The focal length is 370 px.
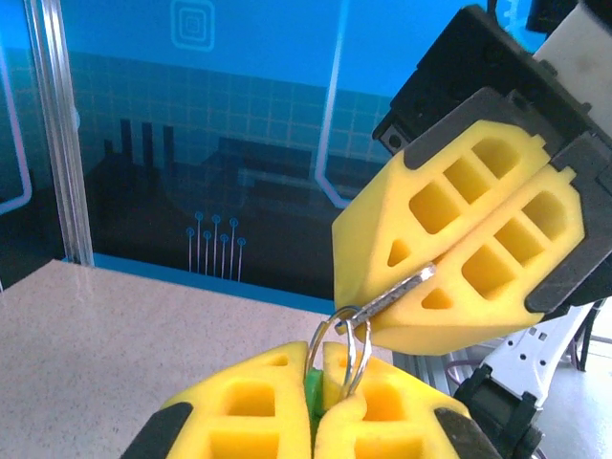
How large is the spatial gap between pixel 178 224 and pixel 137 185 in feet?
0.362

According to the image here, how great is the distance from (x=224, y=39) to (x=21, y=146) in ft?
1.322

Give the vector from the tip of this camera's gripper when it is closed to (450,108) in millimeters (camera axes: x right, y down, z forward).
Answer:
(49, -76, 35)

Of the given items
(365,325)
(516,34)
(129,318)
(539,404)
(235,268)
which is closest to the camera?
(365,325)

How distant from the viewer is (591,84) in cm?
11.0

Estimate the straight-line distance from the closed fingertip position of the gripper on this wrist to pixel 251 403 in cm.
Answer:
2.5

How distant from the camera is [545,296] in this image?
83 mm

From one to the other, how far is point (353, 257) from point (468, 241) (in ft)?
0.088

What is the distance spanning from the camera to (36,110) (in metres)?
0.661

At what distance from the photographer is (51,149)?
0.702 metres

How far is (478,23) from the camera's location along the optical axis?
109 millimetres

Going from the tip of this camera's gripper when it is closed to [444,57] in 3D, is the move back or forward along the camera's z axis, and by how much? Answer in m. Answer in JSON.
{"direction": "forward", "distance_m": 0.027}

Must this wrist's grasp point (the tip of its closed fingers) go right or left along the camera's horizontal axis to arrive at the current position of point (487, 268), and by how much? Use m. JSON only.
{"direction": "right", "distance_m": 0.042}

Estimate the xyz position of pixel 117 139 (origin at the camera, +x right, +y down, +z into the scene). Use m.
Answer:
(-0.364, -0.173, 0.713)

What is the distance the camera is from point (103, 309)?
65.3 centimetres

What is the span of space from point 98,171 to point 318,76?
48.2 cm

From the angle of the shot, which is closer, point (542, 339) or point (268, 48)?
point (542, 339)

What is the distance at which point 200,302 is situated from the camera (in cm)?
70.6

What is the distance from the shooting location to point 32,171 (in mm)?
677

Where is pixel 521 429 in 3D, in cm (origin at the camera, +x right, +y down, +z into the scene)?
(21.7, 20.2, 36.9)

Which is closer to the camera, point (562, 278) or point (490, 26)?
point (562, 278)

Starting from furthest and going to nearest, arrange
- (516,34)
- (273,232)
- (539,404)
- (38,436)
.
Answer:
(273,232) > (516,34) > (38,436) > (539,404)

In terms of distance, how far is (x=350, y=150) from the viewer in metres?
0.651

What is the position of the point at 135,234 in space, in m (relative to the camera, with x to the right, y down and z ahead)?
(-0.367, 0.013, 0.797)

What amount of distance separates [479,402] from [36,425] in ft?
1.709

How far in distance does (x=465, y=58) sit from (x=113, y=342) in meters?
0.633

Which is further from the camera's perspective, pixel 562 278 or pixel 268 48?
pixel 268 48
